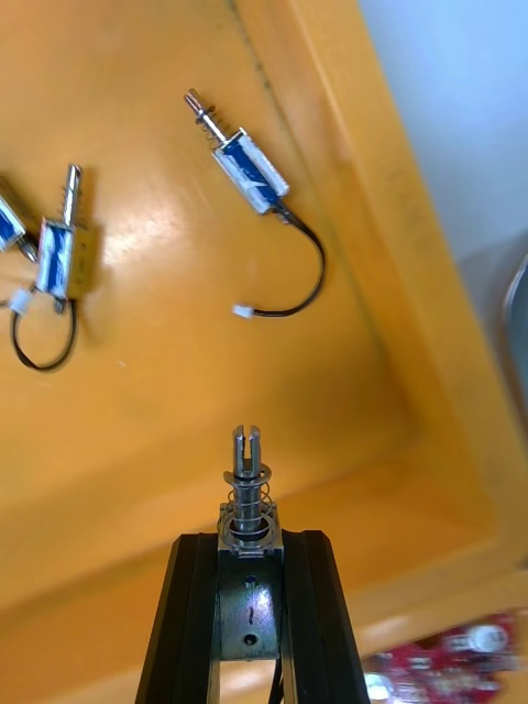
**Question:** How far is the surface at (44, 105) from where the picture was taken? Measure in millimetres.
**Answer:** 174 millimeters

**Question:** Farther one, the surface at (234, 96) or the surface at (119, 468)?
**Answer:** the surface at (119, 468)

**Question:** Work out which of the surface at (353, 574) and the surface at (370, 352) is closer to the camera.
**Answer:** the surface at (353, 574)

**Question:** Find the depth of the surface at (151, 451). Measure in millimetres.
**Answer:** 218 millimeters

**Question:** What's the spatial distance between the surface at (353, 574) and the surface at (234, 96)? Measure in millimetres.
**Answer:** 193 millimeters

